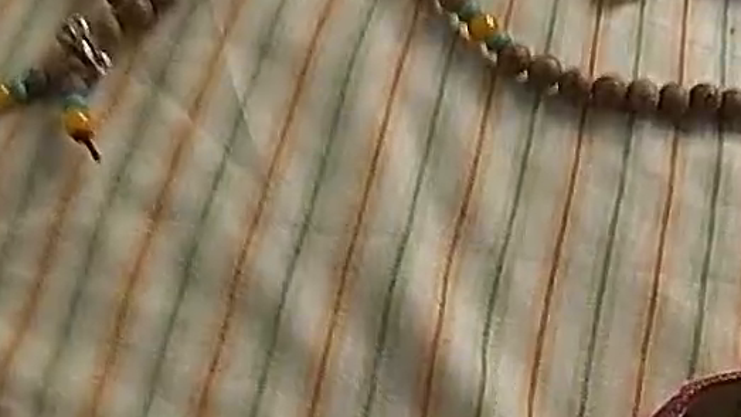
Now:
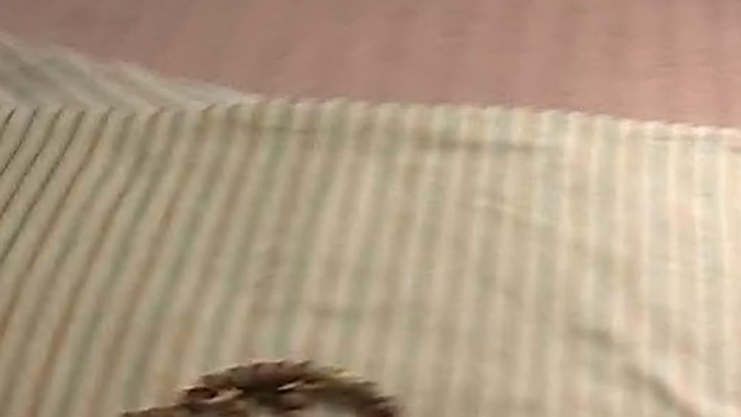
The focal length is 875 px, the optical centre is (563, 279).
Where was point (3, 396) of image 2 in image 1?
out of view
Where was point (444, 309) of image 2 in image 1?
out of view
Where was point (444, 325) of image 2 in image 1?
out of view
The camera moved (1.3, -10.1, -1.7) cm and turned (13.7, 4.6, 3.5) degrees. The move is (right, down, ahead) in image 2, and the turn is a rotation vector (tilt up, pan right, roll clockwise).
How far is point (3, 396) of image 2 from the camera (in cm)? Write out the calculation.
Same point in image 1: out of view, so can't triangulate
Estimated depth: about 20.3 cm
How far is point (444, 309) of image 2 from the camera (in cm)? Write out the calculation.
Same point in image 1: out of view, so can't triangulate
Estimated depth: about 25.4 cm
